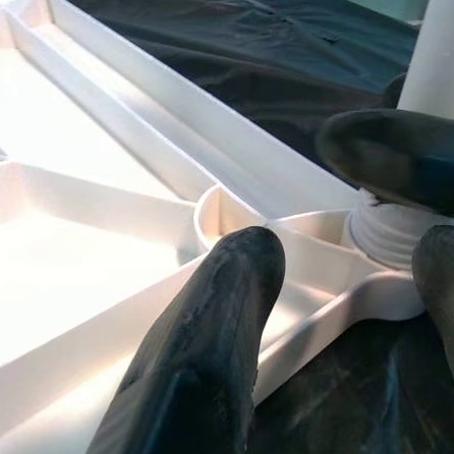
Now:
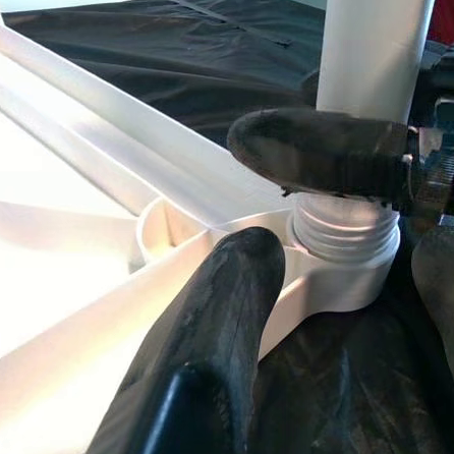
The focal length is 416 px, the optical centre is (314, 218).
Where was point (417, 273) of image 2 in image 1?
on the gripper
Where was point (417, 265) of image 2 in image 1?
on the gripper
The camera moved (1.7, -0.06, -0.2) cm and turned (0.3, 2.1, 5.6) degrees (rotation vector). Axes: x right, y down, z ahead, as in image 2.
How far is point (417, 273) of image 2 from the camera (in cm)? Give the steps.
Same point in image 1: it moves with the camera, so can't triangulate
Depth ≈ 9.8 cm
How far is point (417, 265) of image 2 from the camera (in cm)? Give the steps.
Same point in image 1: it moves with the camera, so can't triangulate
Depth ≈ 9.8 cm
